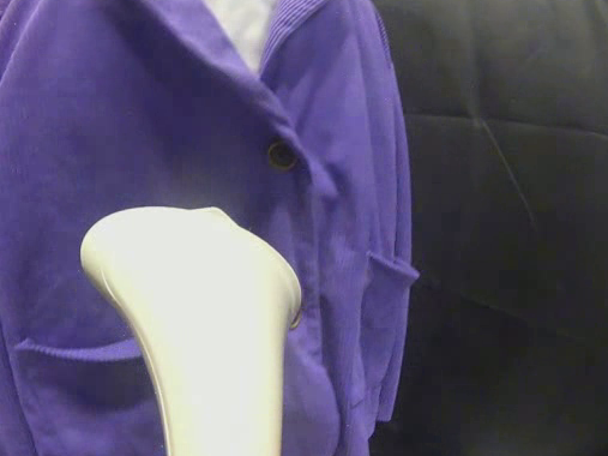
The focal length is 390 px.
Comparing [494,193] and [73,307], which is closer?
[73,307]

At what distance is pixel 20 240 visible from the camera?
0.182 m

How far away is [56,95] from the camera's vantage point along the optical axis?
0.185 meters

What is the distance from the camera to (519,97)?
61.5cm

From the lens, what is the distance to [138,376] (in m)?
0.230

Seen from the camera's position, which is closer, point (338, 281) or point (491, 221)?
point (338, 281)

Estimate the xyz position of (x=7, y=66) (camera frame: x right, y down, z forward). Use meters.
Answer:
(-0.163, -0.124, 0.167)

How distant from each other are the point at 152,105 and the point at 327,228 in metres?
0.157

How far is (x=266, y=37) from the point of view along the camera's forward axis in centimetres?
27.0

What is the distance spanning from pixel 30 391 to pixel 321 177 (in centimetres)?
26.4

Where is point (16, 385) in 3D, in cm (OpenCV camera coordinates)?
(-18.2, 11.1, 18.1)

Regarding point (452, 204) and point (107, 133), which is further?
point (452, 204)

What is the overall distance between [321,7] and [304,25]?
33mm

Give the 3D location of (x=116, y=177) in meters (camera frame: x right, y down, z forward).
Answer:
(-0.108, -0.039, 0.214)

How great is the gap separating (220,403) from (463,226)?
70.2 centimetres

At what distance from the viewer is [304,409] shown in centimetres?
27.9

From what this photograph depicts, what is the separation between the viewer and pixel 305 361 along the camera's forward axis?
0.934 ft

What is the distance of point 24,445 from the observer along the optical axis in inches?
7.31

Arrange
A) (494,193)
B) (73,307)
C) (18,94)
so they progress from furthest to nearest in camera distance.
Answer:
(494,193) → (73,307) → (18,94)

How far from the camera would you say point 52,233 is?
193mm

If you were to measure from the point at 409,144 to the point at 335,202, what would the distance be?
0.569 metres

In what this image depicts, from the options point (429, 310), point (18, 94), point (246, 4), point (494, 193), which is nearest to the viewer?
point (18, 94)

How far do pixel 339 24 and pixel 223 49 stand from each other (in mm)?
120
